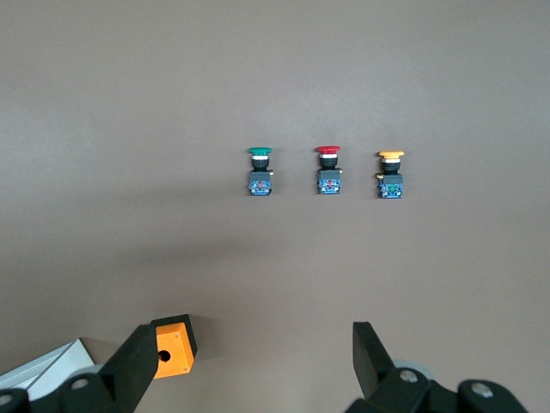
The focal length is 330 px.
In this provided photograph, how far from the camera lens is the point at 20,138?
55.0 centimetres

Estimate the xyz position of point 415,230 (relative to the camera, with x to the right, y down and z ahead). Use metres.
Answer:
(0.243, 0.039, 0.582)

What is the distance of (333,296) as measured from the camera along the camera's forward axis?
0.60 m

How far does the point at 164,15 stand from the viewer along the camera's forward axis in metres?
0.52

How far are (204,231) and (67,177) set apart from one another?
0.821ft

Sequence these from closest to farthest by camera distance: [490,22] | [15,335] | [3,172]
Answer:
[490,22] < [3,172] < [15,335]

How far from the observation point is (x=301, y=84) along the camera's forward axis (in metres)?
0.54

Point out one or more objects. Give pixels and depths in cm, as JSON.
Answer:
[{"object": "green button", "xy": [260, 171], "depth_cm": 54.3}, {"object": "table", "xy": [257, 362], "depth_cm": 62.7}]

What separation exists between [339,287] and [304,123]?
0.971 feet

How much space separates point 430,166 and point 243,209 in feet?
1.07

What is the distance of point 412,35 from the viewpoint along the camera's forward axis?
0.52 m

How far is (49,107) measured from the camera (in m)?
0.54

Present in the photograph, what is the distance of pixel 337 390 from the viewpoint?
0.64 meters

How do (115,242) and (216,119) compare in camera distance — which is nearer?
(216,119)

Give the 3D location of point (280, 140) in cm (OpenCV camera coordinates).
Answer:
(0.6, -11.1, 55.3)

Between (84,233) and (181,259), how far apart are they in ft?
0.57

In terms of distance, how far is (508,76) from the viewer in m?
0.54

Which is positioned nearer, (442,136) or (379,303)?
(442,136)
